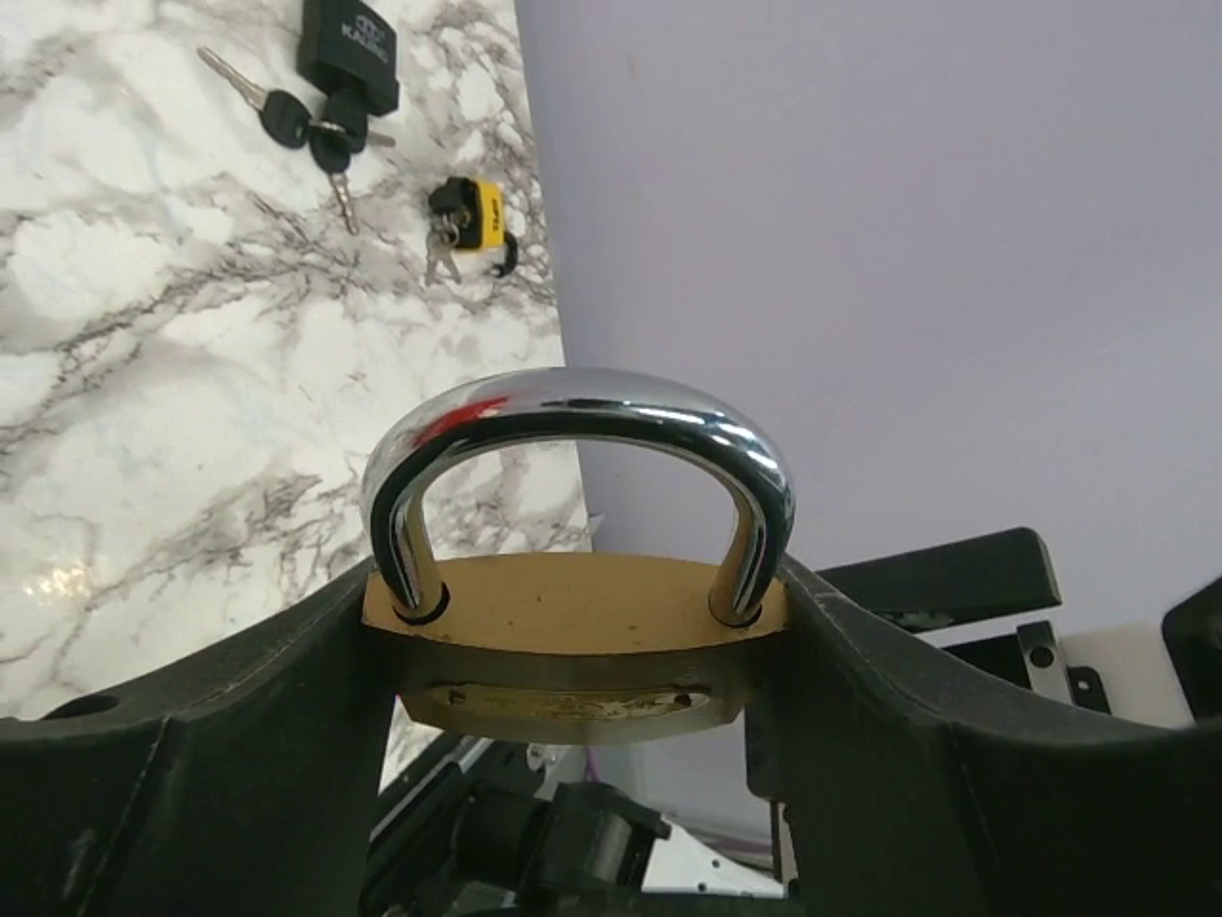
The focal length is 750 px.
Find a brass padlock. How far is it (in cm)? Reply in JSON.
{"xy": [524, 648], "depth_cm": 10.7}
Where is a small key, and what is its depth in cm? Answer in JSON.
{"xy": [287, 119], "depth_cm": 39.4}
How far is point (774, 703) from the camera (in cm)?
12.2
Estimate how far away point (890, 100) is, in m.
0.549
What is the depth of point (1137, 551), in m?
0.574
